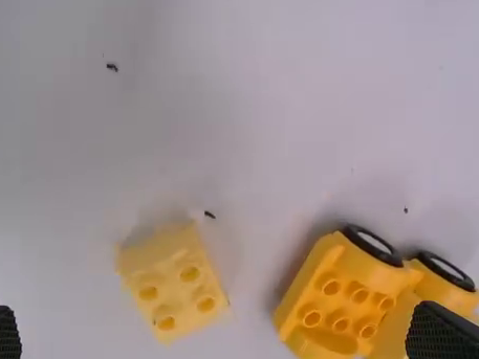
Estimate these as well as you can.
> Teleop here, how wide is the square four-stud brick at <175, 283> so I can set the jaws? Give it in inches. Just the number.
1.2
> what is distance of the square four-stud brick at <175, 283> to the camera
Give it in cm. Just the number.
14.8
